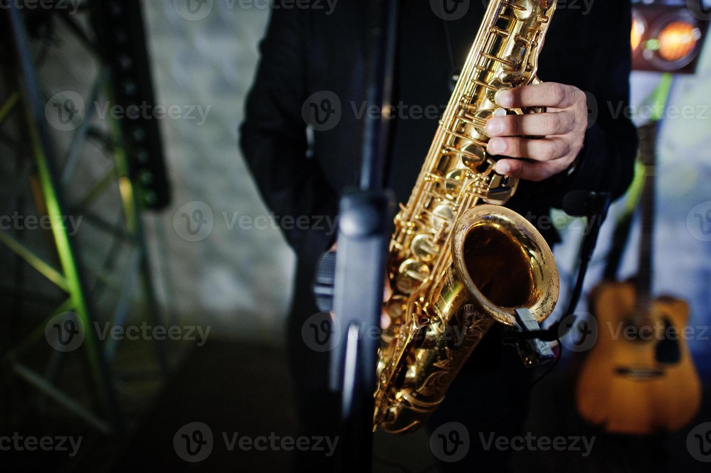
> I'd like the distance from the camera to the gold saxophone bell near 469,306.
63.4 centimetres
> Work out how far the acoustic guitar near 639,341 is from the camera's viewpoint.
119.7 centimetres
> Please tell me how long the gold saxophone bell near 469,306 is.
36.3 centimetres
